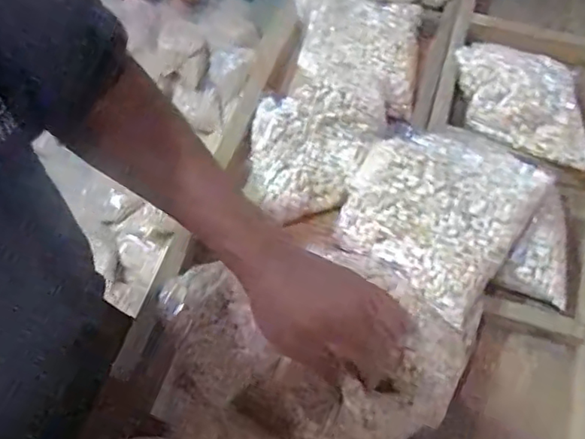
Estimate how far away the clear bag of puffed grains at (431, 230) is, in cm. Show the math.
Edge pixels: (533, 165), (441, 315)
Physical span ≈ 18.4 cm
Apparent span = sqrt((533 - 441)^2 + (315 - 165)^2) = 176 px
Focal length ≈ 580 px
Depth = focal length * physical span / apparent span = 580 * 18.4 / 176 = 60.6 cm
